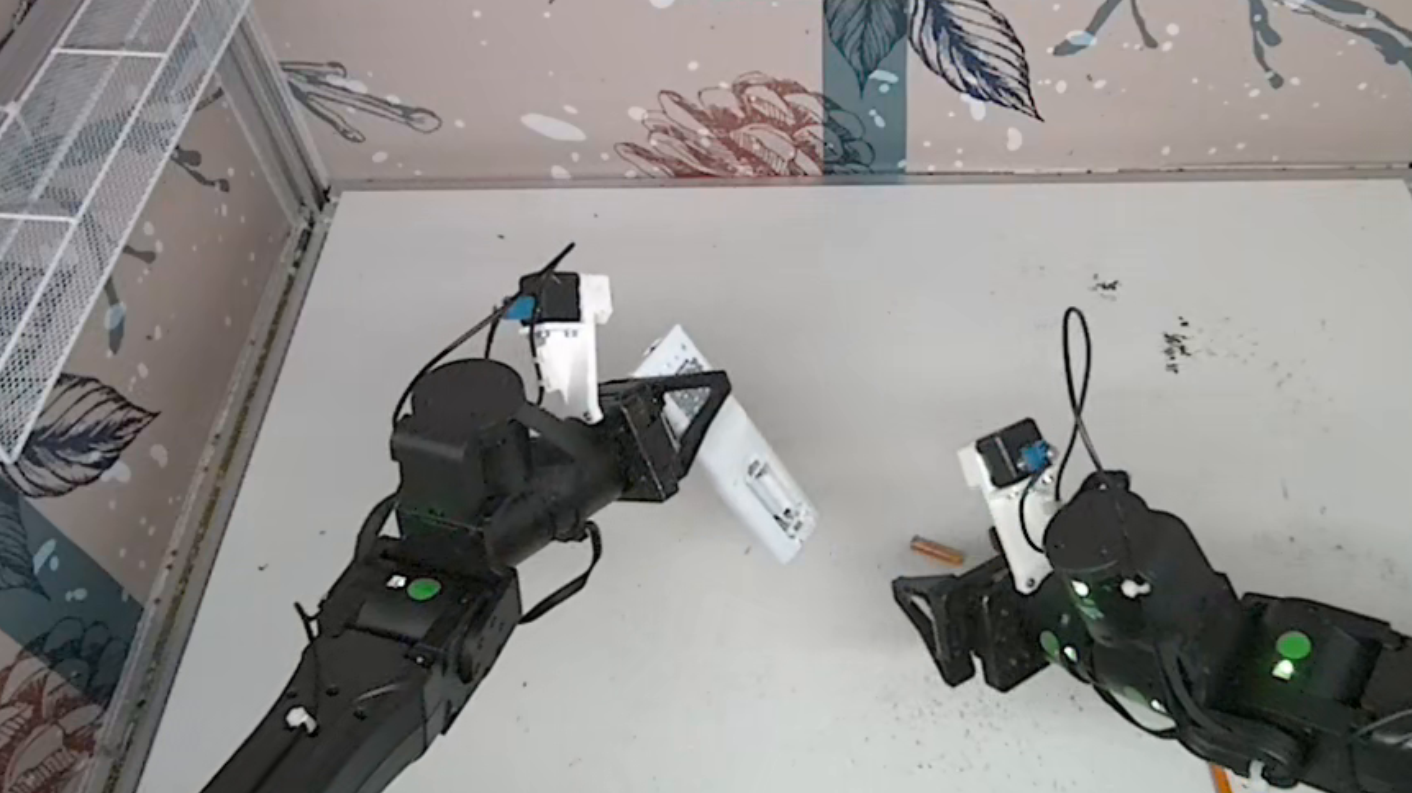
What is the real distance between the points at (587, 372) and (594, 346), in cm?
1.8
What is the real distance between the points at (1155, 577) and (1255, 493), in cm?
49.2
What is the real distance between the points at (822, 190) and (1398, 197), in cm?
60.4
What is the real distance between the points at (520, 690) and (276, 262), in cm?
60.2
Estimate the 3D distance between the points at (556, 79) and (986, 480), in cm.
70.6
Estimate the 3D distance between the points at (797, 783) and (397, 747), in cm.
38.0
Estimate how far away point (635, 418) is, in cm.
68.8
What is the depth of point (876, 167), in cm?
129.1
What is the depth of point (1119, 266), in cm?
117.4
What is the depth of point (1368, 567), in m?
0.959
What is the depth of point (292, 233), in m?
1.290
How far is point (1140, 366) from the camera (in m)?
1.094
